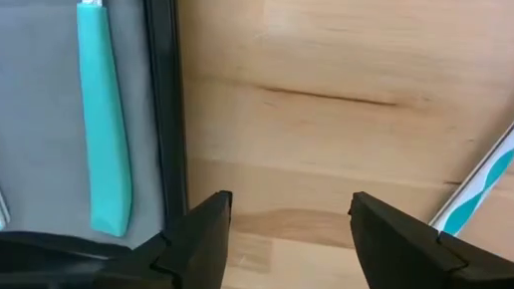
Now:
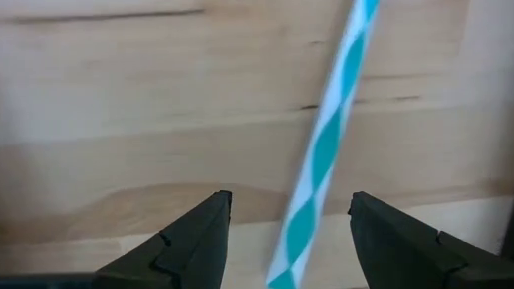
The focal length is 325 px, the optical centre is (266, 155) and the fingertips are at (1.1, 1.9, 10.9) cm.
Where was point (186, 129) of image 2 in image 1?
[350, 177]
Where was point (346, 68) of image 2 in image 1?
[497, 164]
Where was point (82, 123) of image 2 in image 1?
[280, 158]
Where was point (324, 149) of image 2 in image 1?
[458, 216]
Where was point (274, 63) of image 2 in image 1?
[435, 148]
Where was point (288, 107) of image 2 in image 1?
[434, 179]
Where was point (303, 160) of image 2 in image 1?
[436, 218]
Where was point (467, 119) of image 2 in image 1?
out of view
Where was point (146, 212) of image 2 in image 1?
[301, 227]
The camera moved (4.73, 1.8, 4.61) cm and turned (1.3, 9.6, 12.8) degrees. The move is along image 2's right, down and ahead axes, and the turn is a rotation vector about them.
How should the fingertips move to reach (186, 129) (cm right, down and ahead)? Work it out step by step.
Same point in image 1: (350, 177)
Lens distortion: small
Without the rotation = (350, 177) rotated by (-1.3, -9.6, -12.8) degrees = (298, 171)
Parallax in x = 298 - 186 = 112 px
Pixels from centre = 298 - 266 = 32 px
Depth = (focal length × move right - pixels from centre × move ahead) / parallax = (325 × 4.73 - 32 × 4.61) / 112 = (1537.25 - 147.52) / 112 = 1389.73 / 112 = 12.4 cm
Right of the camera = (x - centre x) × depth / focal length = (186 - 266) × 12.4 / 325 = -3.1 cm
Down from the camera = (y - centre y) × depth / focal length = (129 - 155) × 12.4 / 325 = -1.0 cm
From the fingertips = (right, down, depth) - fingertips = (-3.1, -1.0, 12.4) - (1.1, 1.9, 10.9) = (-4.2, -2.9, 1.5) cm
If I closed now, would that point be between the fingertips? no
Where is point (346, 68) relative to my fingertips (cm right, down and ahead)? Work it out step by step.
Same point in image 1: (497, 164)
Lens distortion: small
Without the rotation = (497, 164) rotated by (-1.3, -9.6, -12.8) degrees = (421, 129)
Parallax in x = 421 - 346 = 75 px
Pixels from centre = 421 - 266 = 155 px
Depth = (focal length × move right - pixels from centre × move ahead) / parallax = (325 × 4.73 - 155 × 4.61) / 75 = (1537.25 - 714.55) / 75 = 822.7 / 75 = 11.0 cm
Right of the camera = (x - centre x) × depth / focal length = (346 - 266) × 11.0 / 325 = 2.7 cm
Down from the camera = (y - centre y) × depth / focal length = (68 - 155) × 11.0 / 325 = -2.9 cm
From the fingertips = (right, down, depth) - fingertips = (2.7, -2.9, 11.0) - (1.1, 1.9, 10.9) = (1.6, -4.8, 0.1) cm
If I closed now, would that point be between the fingertips? no
